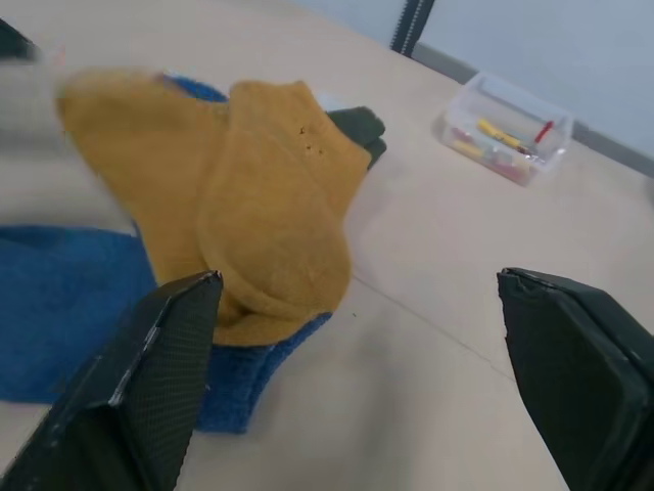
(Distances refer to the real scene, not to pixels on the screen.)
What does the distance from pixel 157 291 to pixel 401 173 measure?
25.5cm

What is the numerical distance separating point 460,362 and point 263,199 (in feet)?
0.40

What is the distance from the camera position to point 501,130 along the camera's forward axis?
394 mm

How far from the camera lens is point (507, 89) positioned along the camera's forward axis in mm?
405

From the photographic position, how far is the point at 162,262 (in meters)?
0.16

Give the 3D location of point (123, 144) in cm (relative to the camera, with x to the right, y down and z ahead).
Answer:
(-10.0, -5.1, 20.5)

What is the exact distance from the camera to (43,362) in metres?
0.14

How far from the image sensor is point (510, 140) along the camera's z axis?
0.39 meters

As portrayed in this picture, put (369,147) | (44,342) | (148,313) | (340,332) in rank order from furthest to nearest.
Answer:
(369,147), (340,332), (44,342), (148,313)

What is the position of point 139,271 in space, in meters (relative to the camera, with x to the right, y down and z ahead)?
(-0.076, 0.011, 0.169)

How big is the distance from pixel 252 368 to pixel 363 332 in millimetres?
60

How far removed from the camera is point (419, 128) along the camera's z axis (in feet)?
1.24

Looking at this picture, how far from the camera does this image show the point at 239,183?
0.19 metres

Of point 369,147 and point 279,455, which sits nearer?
point 279,455

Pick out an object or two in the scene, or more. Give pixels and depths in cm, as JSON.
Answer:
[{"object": "mustard sock", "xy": [265, 204], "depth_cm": 18.3}]

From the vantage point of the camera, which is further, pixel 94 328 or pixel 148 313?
pixel 94 328

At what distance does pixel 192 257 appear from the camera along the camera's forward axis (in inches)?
6.30

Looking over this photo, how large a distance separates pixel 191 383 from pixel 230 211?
0.11m
